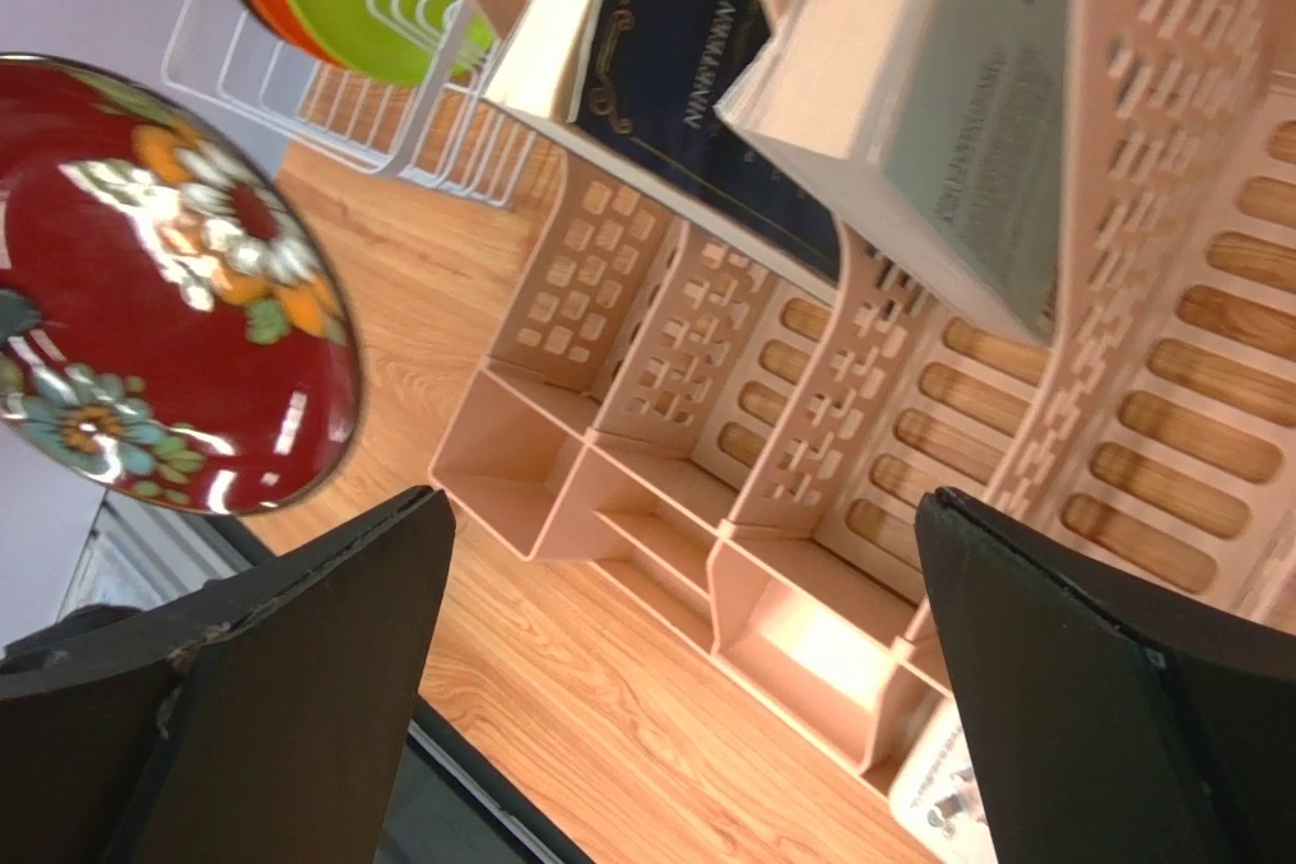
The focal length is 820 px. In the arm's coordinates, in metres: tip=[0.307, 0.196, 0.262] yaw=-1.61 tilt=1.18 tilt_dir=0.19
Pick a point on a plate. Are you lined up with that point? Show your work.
Plate: pixel (106, 282)
Going straight down, the gripper lands at: (970, 557)
Offset right in the image ≈ -0.210 m
Offset up in the image ≈ 0.085 m
Image right, in the arm's axes = (cos(yaw), sin(yaw)) = (cos(-1.61), sin(-1.61)) = (-0.039, -0.999)
Image up, in the arm's axes = (-sin(yaw), cos(yaw)) = (0.999, -0.039)
Move = offset right * image right + offset up * image up = -0.210 * (-0.039, -0.999) + 0.085 * (0.999, -0.039) = (0.093, 0.206) m
Target = tip + move = (0.307, 0.196) + (0.093, 0.206) = (0.400, 0.402) m
Length of the move = sqrt(0.093^2 + 0.206^2) = 0.226 m
Lined up (within 0.02 m)? 0.226 >= 0.02, so no
